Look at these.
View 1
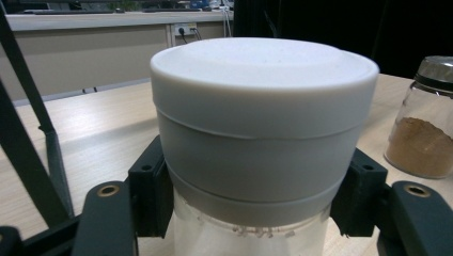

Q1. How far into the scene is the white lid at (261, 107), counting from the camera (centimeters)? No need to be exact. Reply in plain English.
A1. Its depth is about 4 centimeters.

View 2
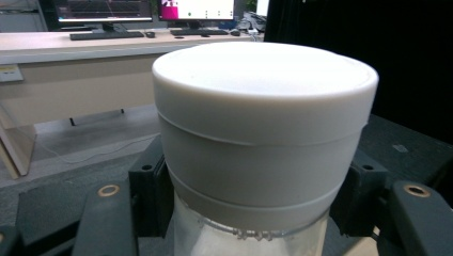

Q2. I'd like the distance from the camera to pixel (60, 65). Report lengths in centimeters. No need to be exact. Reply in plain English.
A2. Somewhere near 125 centimeters.

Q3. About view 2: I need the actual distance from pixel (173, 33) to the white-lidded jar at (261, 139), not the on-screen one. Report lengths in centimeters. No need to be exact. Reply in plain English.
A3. My estimate is 185 centimeters.

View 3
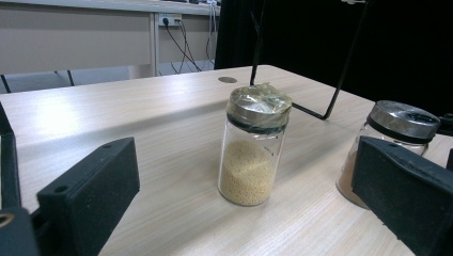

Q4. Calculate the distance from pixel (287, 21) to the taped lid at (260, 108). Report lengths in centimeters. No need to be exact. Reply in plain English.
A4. The distance is about 126 centimeters.

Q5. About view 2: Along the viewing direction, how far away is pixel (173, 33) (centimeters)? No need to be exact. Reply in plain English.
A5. The depth is 171 centimeters.

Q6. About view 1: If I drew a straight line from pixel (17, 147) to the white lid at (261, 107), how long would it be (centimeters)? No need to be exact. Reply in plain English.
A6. The distance is about 15 centimeters.

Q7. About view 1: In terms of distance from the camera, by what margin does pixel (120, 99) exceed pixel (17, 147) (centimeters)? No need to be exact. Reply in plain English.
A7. Estimated 30 centimeters.

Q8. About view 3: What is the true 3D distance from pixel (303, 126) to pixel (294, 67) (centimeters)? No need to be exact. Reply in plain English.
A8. It's about 97 centimeters.

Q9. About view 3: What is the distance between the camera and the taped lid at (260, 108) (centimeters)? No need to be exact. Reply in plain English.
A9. It's roughly 19 centimeters from the lens.

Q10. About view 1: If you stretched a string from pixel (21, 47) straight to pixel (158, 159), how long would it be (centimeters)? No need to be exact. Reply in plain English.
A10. Approximately 160 centimeters.

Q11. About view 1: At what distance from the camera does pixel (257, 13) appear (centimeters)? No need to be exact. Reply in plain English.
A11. The depth is 145 centimeters.

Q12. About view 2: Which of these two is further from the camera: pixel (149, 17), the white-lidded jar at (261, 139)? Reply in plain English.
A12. Pixel (149, 17) is more distant.

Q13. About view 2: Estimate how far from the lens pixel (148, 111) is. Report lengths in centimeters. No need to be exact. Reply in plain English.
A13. It's 225 centimeters away.

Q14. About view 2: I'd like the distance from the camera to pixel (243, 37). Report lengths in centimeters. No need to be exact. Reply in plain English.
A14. 180 centimeters from the camera.

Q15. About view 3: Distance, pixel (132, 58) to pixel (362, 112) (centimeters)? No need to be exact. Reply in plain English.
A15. Just about 149 centimeters.

